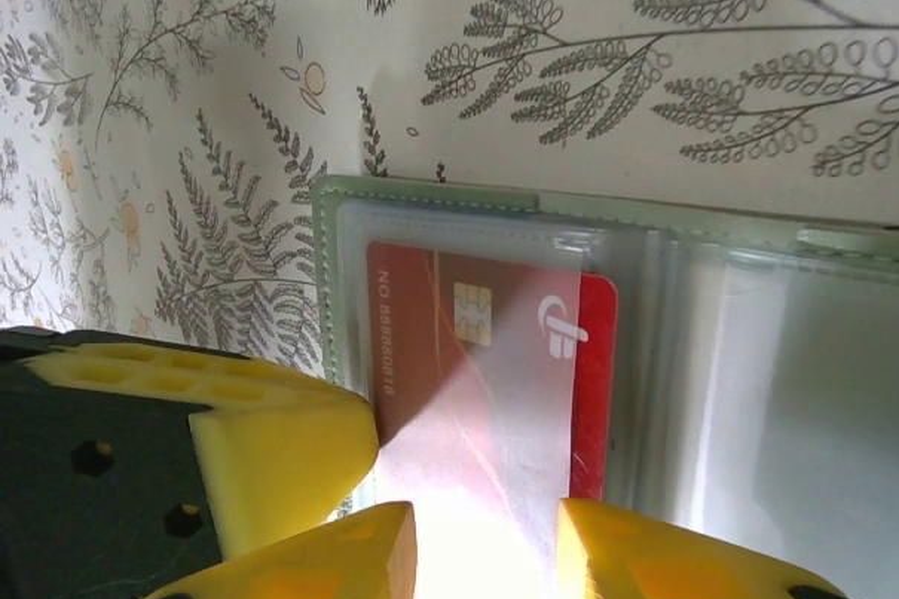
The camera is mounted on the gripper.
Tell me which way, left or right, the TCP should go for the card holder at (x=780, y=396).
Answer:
right
